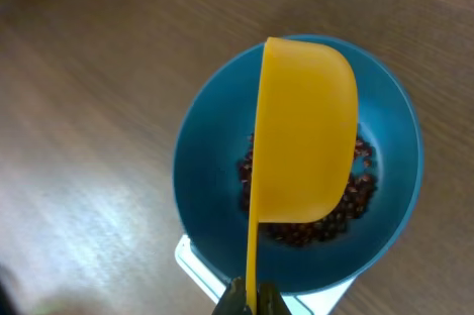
Along the approach axis only, how far from the fingertips to the teal-blue bowl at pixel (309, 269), in mm? No need to be exact.
=> 109 millimetres
How far do I need to slide sideways to line up with the teal-blue bowl, in mm? No need to be exact.
=> right by 37 millimetres
would 42 millimetres of forward travel leave the gripper short of the yellow scoop
Answer yes or no.
=> no
what's the side-to-side gap from the fingers to the white scale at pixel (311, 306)
Measure in mm. No need to be exact.
=> right by 45 millimetres
